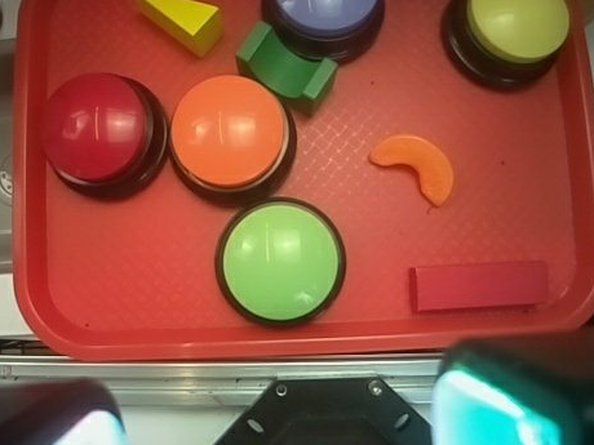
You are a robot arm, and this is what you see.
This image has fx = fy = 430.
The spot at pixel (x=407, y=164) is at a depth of 309 mm.
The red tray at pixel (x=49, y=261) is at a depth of 297 mm.
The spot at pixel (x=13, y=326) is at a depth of 294 mm.
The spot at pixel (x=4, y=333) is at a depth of 293 mm.
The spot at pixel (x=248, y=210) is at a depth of 274 mm.
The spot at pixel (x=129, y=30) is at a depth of 323 mm.
